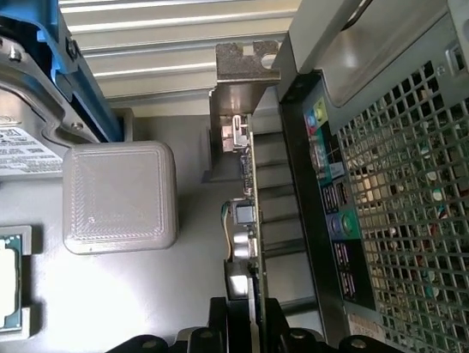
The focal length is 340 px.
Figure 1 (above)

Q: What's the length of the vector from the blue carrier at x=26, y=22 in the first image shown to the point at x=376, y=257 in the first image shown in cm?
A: 17.2
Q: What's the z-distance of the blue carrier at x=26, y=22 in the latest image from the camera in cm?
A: 8.4
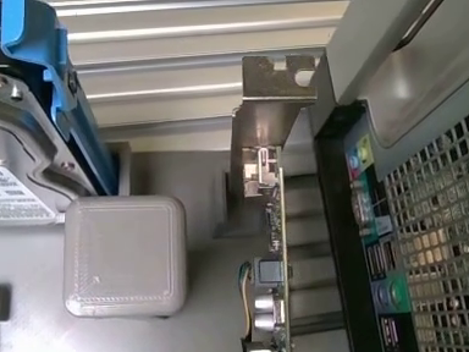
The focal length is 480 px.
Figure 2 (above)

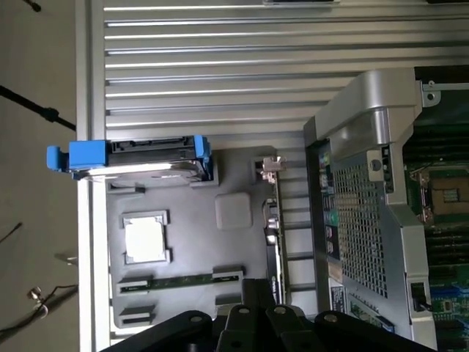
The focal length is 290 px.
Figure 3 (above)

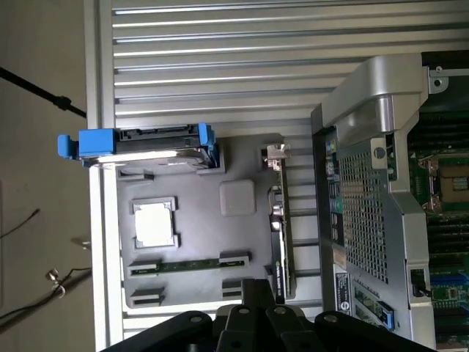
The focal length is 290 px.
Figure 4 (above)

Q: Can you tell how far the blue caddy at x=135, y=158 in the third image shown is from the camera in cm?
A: 21.5
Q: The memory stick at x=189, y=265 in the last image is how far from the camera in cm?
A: 35.5
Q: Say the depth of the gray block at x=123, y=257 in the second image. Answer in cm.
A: 11.1
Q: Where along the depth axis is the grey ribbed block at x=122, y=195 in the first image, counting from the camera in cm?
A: 8.4
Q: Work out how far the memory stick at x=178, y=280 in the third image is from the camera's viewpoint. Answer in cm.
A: 34.5
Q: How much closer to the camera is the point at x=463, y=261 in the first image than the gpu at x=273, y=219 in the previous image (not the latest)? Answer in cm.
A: 17.0
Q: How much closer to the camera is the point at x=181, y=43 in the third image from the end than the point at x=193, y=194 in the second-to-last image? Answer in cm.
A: 6.6
